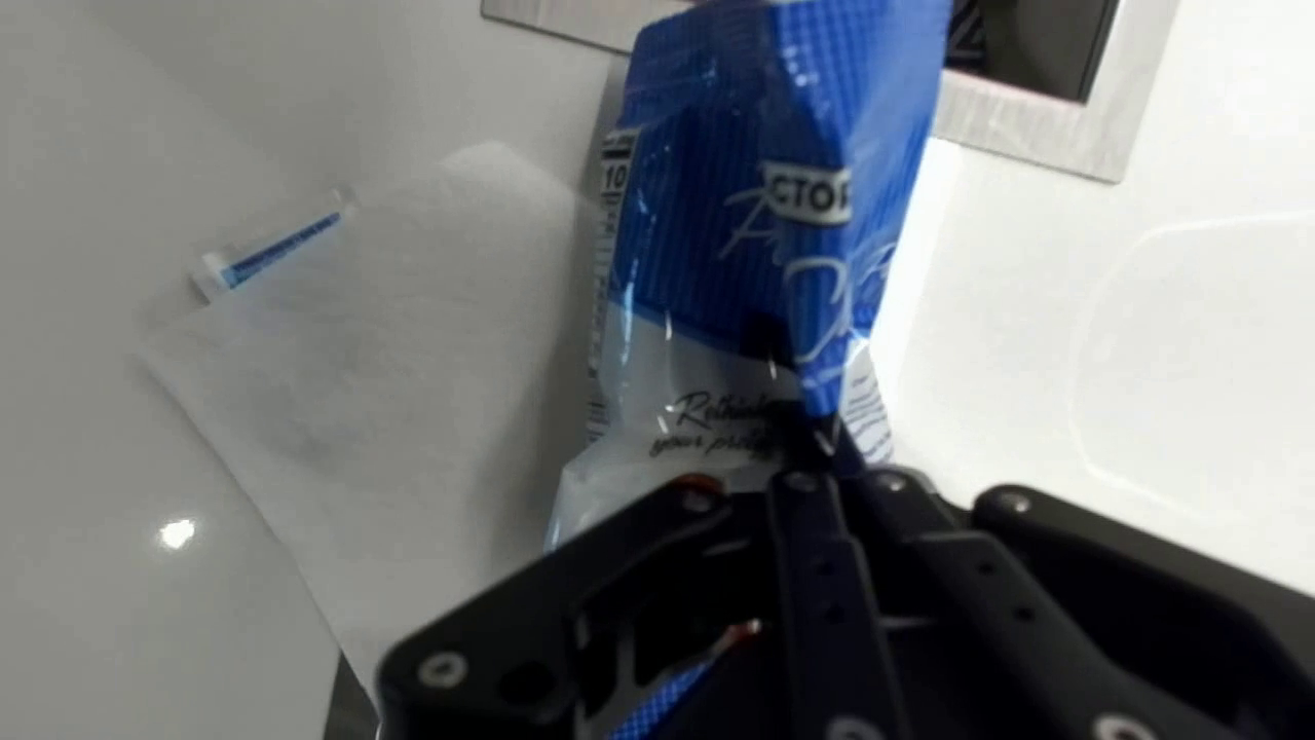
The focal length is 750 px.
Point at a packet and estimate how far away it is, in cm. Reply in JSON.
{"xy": [764, 145], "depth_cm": 12.6}
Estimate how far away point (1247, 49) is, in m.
0.206
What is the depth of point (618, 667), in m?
0.106
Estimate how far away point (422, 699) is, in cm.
8.1
